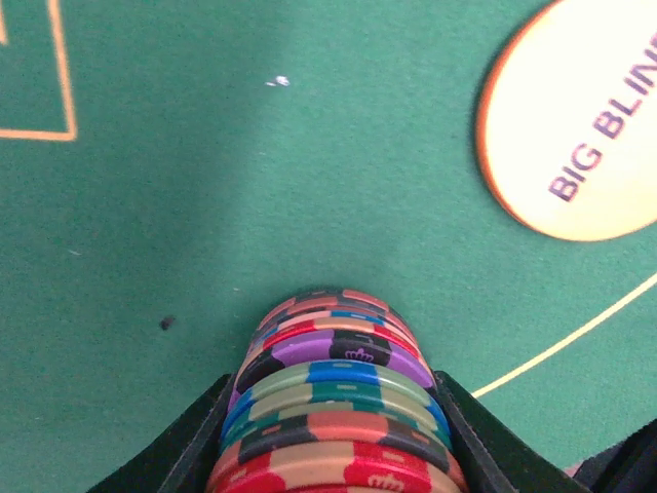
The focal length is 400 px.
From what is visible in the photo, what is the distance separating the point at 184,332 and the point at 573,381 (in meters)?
0.10

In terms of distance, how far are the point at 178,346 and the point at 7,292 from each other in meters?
0.04

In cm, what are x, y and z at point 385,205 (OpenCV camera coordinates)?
(1.1, -0.9, 8.5)

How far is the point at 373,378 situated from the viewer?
0.219 feet

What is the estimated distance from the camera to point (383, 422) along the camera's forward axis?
0.191ft

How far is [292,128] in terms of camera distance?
7.9cm

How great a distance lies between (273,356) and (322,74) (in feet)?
0.17

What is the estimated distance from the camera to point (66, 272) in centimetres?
8.8

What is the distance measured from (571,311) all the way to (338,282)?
2.18 inches

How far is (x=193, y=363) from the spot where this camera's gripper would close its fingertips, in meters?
0.04

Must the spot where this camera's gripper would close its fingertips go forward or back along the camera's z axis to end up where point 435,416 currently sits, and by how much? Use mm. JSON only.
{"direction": "back", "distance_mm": 25}

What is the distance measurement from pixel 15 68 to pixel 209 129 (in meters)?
0.04

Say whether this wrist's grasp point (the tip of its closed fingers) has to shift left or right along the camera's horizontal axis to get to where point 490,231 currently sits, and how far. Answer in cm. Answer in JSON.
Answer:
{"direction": "right", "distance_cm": 3.4}

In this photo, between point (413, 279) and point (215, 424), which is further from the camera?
point (413, 279)

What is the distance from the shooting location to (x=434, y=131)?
80 mm

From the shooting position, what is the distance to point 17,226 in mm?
84

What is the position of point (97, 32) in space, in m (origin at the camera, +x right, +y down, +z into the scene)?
(-0.043, -0.040, 0.073)

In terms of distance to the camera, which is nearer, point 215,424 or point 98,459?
point 215,424

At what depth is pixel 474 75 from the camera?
7.7 cm

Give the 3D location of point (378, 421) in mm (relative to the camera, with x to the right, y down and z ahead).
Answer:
(7, 25, 58)

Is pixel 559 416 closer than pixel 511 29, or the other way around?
pixel 511 29

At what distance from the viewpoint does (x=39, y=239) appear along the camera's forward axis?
3.36 inches

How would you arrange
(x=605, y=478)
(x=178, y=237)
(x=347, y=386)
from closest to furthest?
(x=347, y=386) < (x=178, y=237) < (x=605, y=478)

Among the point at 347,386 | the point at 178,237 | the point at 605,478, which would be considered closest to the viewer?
the point at 347,386

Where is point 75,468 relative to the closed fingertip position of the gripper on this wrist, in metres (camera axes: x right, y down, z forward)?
(-0.069, 0.024, 0.011)

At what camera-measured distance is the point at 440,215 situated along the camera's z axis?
0.09 meters

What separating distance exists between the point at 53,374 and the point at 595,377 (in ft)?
0.44
